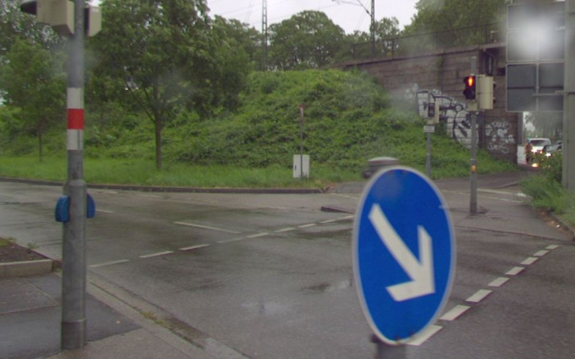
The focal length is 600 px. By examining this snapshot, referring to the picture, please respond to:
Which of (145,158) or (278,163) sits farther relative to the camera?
(145,158)

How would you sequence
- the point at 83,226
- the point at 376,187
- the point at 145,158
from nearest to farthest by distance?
the point at 83,226
the point at 376,187
the point at 145,158

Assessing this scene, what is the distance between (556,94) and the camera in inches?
504

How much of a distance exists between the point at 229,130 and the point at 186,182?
11.9 meters

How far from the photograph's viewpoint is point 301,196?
68.9ft

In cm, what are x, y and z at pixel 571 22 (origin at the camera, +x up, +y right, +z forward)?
(343, 637, 1259)

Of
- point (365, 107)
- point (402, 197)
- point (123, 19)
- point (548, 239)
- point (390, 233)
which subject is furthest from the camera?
point (365, 107)

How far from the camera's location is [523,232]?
34.1ft

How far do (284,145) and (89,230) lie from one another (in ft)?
63.8

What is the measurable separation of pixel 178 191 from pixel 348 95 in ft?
44.4

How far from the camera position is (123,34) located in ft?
88.7

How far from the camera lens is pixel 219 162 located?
3024 centimetres

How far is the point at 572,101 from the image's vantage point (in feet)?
41.6

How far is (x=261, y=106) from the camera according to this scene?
1429 inches

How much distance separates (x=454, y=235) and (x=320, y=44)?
6568 cm

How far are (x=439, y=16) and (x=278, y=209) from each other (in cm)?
4546

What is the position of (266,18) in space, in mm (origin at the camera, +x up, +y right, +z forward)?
(11084, -1457, 42743)

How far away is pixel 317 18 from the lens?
78.6 metres

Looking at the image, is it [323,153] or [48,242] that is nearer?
[48,242]

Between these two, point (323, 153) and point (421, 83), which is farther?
point (421, 83)

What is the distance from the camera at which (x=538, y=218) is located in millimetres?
12598

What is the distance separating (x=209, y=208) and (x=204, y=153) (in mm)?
14782

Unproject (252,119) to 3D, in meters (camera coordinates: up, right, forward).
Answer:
(3.31, -1.89, 34.76)
